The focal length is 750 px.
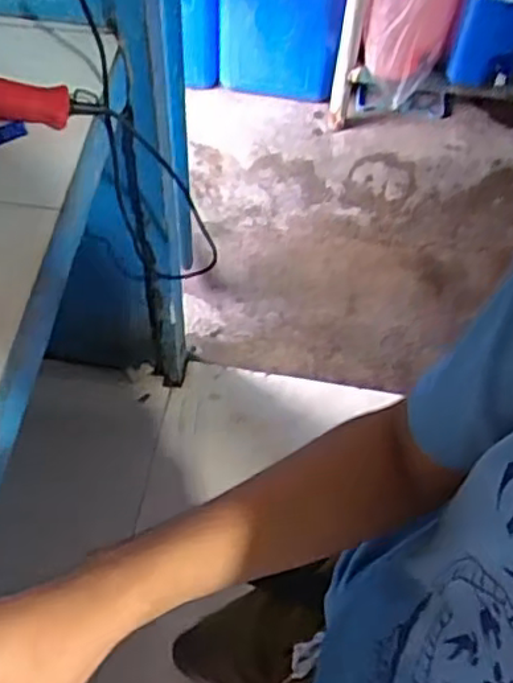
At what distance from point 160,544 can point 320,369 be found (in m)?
1.327

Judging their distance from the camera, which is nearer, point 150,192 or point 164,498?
point 150,192

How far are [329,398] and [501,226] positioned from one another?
65.3 cm

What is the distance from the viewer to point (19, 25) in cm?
97.6

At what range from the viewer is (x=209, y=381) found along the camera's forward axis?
1.610 metres

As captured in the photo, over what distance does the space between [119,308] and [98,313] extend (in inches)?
1.76

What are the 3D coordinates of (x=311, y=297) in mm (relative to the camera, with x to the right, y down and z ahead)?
(126, -97, 1797)

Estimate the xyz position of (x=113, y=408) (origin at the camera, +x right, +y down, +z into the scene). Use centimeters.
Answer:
(-30.5, 14.5, 156.9)

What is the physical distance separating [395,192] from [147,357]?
75.4 cm

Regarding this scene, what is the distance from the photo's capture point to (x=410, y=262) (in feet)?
6.001

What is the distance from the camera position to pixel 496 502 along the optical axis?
338 millimetres

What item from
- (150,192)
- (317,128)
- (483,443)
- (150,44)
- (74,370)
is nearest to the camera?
(483,443)

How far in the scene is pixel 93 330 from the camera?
59.82 inches

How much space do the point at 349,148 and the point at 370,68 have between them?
0.202m

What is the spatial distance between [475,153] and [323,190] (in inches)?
15.10

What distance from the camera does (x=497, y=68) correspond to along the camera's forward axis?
176.9cm

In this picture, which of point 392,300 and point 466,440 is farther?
point 392,300

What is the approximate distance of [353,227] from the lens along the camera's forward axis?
74.82 inches

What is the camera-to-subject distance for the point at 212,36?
2080mm

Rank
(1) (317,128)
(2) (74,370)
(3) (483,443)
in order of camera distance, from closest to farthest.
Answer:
(3) (483,443) → (2) (74,370) → (1) (317,128)

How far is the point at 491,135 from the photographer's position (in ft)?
6.537

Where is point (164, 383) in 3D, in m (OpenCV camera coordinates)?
(-0.200, 0.094, 1.611)

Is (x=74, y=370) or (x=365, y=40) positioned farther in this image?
(x=365, y=40)
